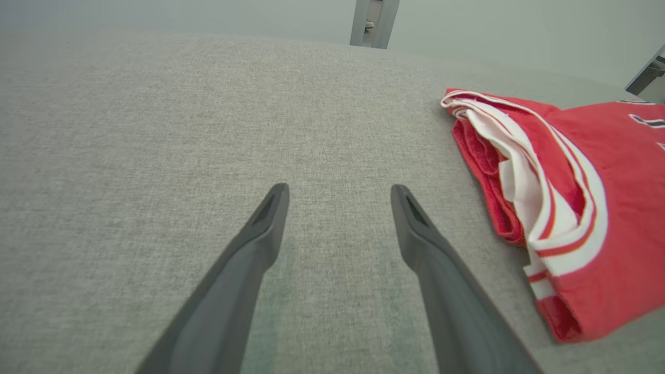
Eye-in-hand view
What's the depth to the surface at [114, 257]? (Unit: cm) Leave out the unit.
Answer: 10.9
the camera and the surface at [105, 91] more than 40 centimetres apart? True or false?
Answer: false
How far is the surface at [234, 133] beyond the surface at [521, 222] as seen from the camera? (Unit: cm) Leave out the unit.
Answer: 2.9
